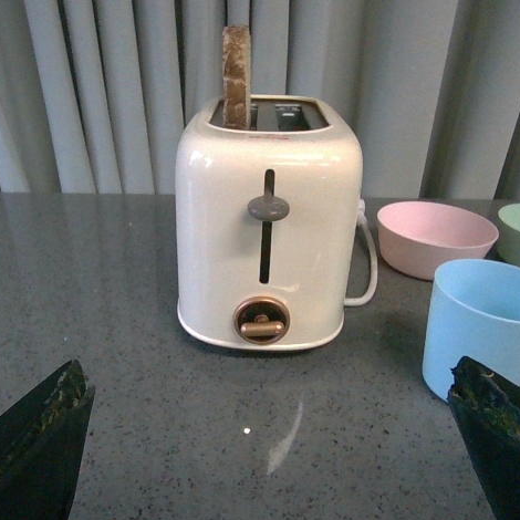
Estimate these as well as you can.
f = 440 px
Prompt: fingertips to the blue cup under 30cm?
[A] No
[B] Yes
Response: [B] Yes

